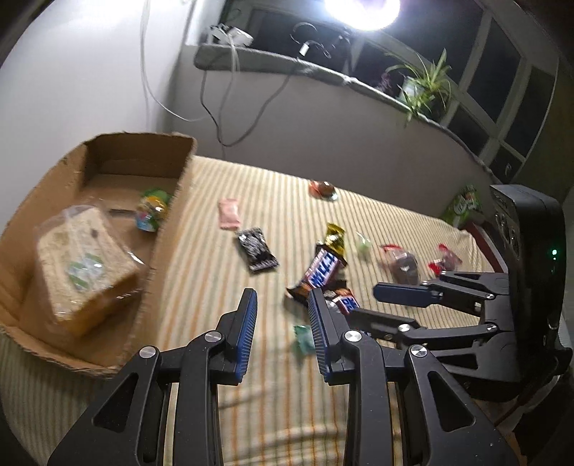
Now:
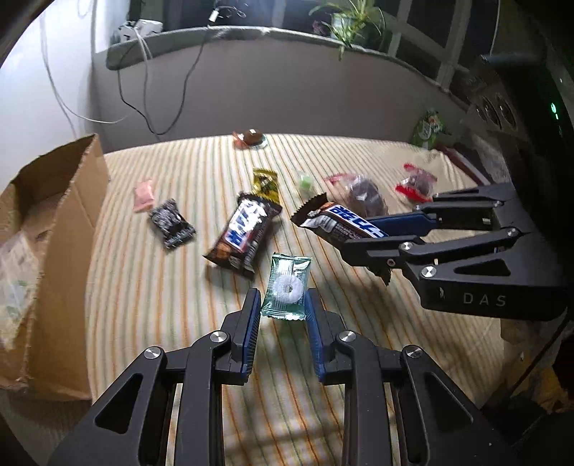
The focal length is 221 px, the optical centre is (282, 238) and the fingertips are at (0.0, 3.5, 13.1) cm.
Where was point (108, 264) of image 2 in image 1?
[192, 267]
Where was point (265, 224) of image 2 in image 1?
[336, 275]
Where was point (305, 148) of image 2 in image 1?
[365, 211]
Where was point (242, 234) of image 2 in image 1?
[321, 280]
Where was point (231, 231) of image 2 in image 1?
[313, 275]
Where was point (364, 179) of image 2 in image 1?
[409, 254]
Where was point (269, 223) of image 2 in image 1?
[337, 274]
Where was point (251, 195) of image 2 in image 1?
[326, 246]
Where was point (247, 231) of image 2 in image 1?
[325, 278]
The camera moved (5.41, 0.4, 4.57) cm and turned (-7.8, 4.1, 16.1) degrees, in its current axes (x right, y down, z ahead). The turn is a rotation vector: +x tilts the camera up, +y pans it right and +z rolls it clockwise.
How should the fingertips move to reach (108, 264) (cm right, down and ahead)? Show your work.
In image 1: (192, 267)
Lens distortion: too large to triangulate
Estimated depth ≈ 13.8 cm
Right of the camera ≈ -14.2 cm
Down from the camera ≈ 2.1 cm
Offset = (right, down, depth) - fingertips = (-14.2, 2.1, 13.8) - (0.0, 3.5, 13.1) = (-14.2, -1.4, 0.7) cm
If I closed now, would that point be between the fingertips? no
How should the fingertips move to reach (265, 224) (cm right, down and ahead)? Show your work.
In image 1: (336, 275)
Lens distortion: small
Corrected for the turn = (336, 275) rotated by (7.8, -4.1, -16.1) degrees = (323, 231)
Parallax in x = 323 - 265 = 58 px
Pixels from centre = 323 - 282 = 41 px
Depth = (focal length · move right - pixels from centre · move ahead) / parallax = (221 · 5.41 - 41 · 4.57) / 58 = (1195.61 - 187.37) / 58 = 1008.24 / 58 = 17.4 cm
Right of the camera = (x - centre x) · depth / focal length = (265 - 282) · 17.4 / 221 = -1.3 cm
Down from the camera = (y - centre y) · depth / focal length = (224 - 238) · 17.4 / 221 = -1.1 cm
Offset = (right, down, depth) - fingertips = (-1.3, -1.1, 17.4) - (0.0, 3.5, 13.1) = (-1.3, -4.6, 4.3) cm
If I closed now, would that point be between the fingertips? no
